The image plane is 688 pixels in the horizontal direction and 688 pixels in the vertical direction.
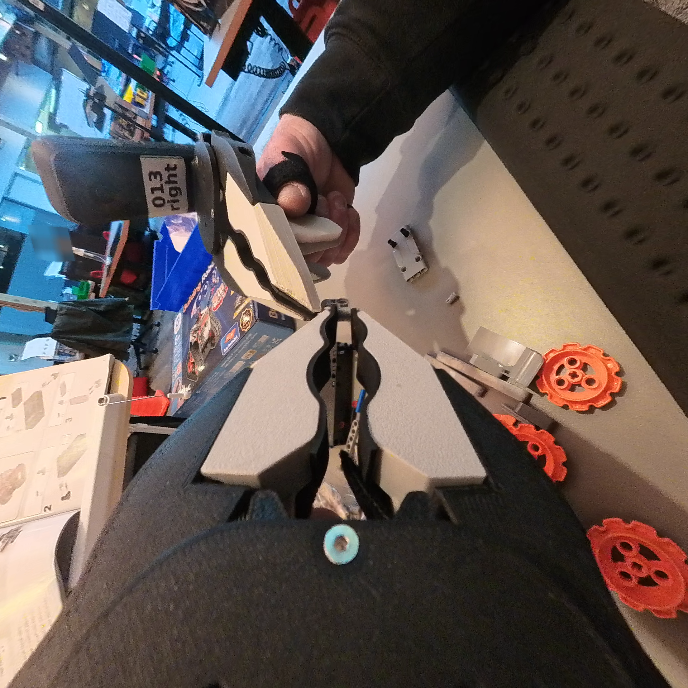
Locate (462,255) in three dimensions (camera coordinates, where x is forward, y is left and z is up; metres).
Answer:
(0.246, -0.101, 0.075)

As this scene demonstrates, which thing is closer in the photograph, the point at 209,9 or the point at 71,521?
the point at 71,521

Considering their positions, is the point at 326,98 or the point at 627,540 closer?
the point at 627,540

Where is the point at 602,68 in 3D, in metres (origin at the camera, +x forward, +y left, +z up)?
(0.181, -0.162, 0.172)

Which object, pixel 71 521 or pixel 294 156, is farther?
pixel 71 521

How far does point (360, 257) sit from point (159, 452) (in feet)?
0.99

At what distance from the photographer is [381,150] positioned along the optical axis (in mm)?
255

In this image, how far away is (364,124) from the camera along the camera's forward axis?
22.9 cm

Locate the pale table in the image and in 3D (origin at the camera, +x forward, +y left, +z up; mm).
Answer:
[502, 260], at (222, -122, 64)

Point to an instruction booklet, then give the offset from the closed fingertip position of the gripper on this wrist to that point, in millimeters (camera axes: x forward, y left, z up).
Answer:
[44,428], offset (195, 360, -117)

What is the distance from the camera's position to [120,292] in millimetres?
2818

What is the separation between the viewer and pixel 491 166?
24.2 centimetres

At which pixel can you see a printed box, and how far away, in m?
[216, 346], 0.431 m

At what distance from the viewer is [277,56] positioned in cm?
209.4

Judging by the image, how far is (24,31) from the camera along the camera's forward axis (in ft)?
14.00

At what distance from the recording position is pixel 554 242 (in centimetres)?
20.0

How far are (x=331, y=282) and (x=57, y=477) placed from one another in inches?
14.91

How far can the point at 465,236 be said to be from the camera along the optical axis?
0.813 ft

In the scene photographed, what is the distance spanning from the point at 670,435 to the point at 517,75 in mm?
263

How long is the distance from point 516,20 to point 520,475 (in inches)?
13.06
